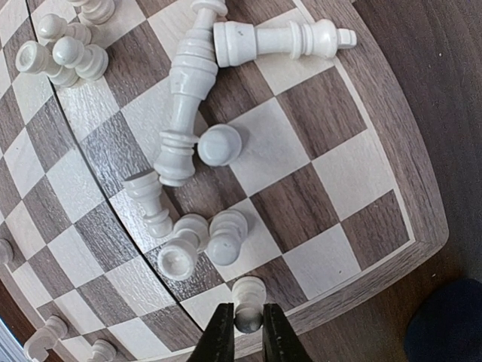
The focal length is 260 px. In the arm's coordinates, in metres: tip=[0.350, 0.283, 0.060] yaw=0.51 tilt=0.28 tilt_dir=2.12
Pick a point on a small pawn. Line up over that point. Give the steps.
Small pawn: pixel (248, 289)
Spot straight below the gripper: (248, 316)
Error right in the picture ≈ 0.001 m
Error up in the picture ≈ 0.005 m
Picture right, in the arm's axes = (cos(yaw), sin(yaw)) = (cos(0.51), sin(0.51)) = (0.873, 0.488)
Picture up, in the arm's axes = (-sin(yaw), cos(yaw)) = (-0.488, 0.873)
Move = error right · picture right + error up · picture up = 0.001 · (0.873, 0.488) + 0.005 · (-0.488, 0.873) = (-0.002, 0.005) m
New position = tip + move = (0.350, 0.283) + (-0.002, 0.005) = (0.348, 0.288) m
Length of the move = √((-0.002)² + 0.005²) = 0.005 m
Lined up before the move (within 0.02 m)? 0.005 < 0.02, so yes
